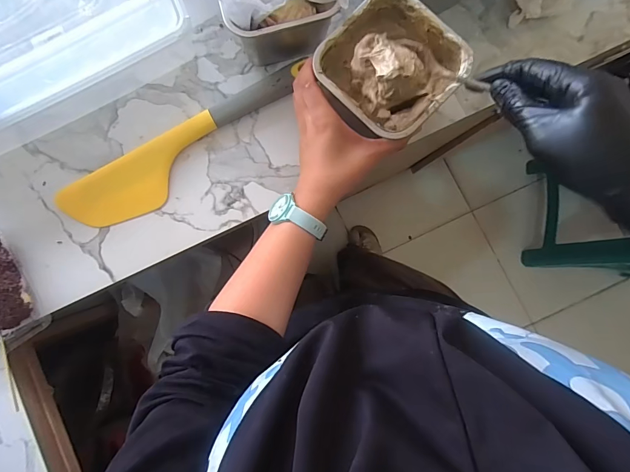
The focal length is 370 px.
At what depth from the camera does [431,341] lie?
0.182 meters

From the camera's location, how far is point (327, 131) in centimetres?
33.4

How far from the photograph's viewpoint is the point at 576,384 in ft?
0.617

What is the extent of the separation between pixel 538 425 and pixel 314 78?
0.965ft

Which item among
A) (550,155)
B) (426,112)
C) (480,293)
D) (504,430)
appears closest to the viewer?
(504,430)

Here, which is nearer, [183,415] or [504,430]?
[504,430]

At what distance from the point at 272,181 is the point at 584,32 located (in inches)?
15.72

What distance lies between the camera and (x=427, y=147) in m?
1.187

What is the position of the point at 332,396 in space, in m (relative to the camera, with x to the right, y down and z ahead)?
(0.007, 0.073, 0.177)

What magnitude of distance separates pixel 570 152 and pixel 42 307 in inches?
20.36

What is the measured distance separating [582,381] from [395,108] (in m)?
0.282

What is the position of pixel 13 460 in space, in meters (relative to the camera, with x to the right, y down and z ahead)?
(-0.339, 0.250, 0.397)

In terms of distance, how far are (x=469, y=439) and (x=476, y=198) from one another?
4.002ft

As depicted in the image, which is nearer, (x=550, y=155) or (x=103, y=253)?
(x=550, y=155)

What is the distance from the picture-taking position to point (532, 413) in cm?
15.9

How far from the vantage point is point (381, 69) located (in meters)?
0.288

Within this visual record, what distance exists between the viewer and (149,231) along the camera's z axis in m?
0.409

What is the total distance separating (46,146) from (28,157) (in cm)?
2.4

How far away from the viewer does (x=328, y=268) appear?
1212 mm

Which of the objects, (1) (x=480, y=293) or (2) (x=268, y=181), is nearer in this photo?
(2) (x=268, y=181)

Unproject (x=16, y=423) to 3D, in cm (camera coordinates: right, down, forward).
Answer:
(-33.6, 20.9, 39.4)

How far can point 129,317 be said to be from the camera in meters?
0.638

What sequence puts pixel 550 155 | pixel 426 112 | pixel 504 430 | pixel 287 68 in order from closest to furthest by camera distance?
pixel 504 430 < pixel 550 155 < pixel 426 112 < pixel 287 68
